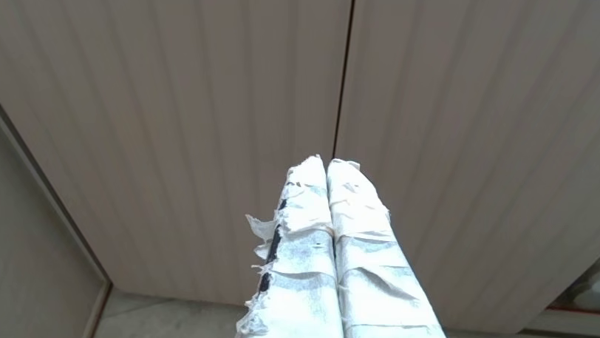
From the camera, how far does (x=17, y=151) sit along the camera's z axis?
0.694 meters

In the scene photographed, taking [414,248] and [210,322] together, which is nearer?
[414,248]

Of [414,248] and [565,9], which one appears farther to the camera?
[414,248]

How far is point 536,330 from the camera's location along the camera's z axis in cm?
104.1

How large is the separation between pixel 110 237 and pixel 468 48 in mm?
648

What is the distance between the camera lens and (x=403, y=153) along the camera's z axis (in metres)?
0.593

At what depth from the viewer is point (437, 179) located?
2.050 feet

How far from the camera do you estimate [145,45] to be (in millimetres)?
500

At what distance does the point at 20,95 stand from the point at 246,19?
12.03 inches

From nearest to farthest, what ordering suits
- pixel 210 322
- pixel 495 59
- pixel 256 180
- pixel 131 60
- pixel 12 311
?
pixel 495 59 < pixel 131 60 < pixel 256 180 < pixel 12 311 < pixel 210 322

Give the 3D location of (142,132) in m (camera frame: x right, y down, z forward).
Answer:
(-0.197, -0.044, 0.604)

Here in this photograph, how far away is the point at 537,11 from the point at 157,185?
1.665 feet

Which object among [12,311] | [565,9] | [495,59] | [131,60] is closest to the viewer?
[565,9]

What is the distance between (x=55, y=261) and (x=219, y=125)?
471 millimetres

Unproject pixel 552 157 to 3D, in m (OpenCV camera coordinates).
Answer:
(0.294, -0.012, 0.576)

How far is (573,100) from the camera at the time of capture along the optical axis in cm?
50.9

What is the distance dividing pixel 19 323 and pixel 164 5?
58.9cm

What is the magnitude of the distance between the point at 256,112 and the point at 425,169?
0.223m

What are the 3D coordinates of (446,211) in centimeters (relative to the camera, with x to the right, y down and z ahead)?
(20.4, 6.1, 67.8)

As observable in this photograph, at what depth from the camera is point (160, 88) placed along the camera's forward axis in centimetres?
54.3

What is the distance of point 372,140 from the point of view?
581 mm

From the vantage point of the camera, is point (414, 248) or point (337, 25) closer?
point (337, 25)

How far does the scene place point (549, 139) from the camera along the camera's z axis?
55.5cm
